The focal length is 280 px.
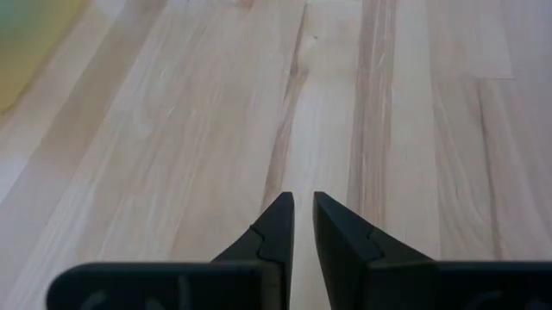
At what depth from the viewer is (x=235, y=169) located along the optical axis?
17.4 centimetres

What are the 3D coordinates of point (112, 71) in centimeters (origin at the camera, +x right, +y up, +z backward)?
(-14.3, 7.4, -23.9)

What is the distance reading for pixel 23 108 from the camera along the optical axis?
0.237 meters

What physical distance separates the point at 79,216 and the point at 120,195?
2.9cm

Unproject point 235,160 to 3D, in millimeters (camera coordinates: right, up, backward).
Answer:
(-27, -2, -177)

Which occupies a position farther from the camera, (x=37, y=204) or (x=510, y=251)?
(x=37, y=204)

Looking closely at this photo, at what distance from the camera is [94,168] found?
194 millimetres

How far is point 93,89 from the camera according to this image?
0.763 feet

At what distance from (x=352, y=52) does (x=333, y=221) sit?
0.522 feet

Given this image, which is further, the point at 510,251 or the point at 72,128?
the point at 72,128

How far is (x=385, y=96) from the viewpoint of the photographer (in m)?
0.179

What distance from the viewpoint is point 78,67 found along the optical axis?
0.251 metres

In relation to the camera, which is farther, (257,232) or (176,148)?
(176,148)

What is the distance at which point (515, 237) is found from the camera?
13.1 cm

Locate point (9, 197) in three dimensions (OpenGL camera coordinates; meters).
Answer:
(-0.190, -0.028, -0.195)

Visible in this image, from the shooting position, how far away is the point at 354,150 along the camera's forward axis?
0.166 meters

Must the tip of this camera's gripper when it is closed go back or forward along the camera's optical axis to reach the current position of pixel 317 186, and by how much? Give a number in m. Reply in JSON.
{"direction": "forward", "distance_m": 0.050}

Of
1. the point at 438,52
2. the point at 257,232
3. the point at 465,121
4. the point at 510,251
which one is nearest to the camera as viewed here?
the point at 257,232

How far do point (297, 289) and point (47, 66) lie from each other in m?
0.298

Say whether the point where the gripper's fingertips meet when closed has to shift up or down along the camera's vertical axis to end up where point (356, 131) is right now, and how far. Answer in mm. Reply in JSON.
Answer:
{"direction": "up", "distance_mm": 35}

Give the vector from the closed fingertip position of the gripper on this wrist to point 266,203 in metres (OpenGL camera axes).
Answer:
(-0.017, -0.007, -0.051)

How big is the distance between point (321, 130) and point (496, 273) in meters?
0.145

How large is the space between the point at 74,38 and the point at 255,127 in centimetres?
22.7

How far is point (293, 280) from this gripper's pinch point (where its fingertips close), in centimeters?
5.2

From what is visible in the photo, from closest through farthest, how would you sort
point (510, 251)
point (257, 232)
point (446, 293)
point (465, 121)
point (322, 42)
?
point (446, 293)
point (257, 232)
point (510, 251)
point (465, 121)
point (322, 42)

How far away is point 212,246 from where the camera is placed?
0.154m

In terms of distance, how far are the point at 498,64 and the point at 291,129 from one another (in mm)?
138
